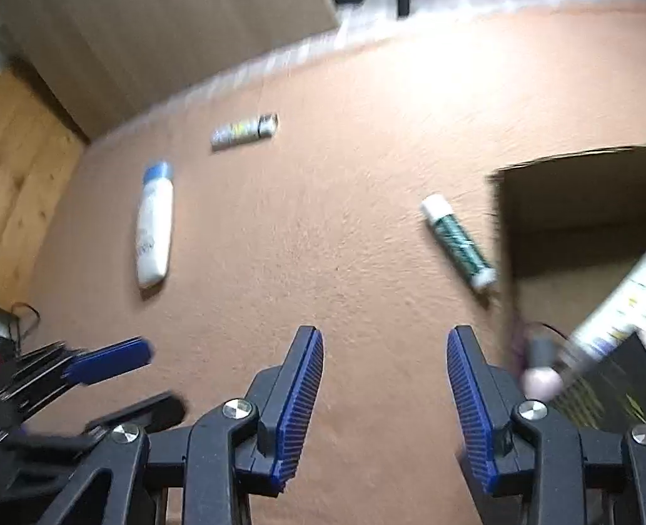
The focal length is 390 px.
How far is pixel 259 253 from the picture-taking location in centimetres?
30.4

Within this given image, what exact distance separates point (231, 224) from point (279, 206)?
0.05 m

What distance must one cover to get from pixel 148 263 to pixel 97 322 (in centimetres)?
12.8

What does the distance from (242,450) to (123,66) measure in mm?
606

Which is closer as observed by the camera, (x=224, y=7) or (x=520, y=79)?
(x=520, y=79)

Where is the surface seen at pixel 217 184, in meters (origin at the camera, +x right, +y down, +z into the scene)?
(-0.106, -0.075, 0.368)

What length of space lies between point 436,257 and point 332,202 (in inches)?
3.74

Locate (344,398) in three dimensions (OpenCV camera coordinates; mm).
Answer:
(11, 83, 226)

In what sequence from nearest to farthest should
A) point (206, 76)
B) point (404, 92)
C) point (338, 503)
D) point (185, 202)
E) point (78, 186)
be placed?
1. point (338, 503)
2. point (404, 92)
3. point (185, 202)
4. point (206, 76)
5. point (78, 186)

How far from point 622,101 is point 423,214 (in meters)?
0.18

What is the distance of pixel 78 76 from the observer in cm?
50.3

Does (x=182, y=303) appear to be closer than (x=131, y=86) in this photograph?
Yes

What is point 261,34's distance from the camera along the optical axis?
0.42 m

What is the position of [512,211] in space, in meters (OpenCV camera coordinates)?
(0.100, -0.026, 0.185)

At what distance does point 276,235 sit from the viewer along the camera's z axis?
30.3 cm

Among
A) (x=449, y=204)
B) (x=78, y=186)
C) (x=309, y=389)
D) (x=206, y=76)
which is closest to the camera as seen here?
(x=309, y=389)

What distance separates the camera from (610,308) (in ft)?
0.45

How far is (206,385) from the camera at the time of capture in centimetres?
28.0

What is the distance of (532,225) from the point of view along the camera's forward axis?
19.4 cm

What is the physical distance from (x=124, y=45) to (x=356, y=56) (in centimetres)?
36.6

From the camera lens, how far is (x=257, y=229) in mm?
316

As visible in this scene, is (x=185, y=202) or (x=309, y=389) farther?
(x=185, y=202)

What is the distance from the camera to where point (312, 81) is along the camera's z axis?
36.9 cm
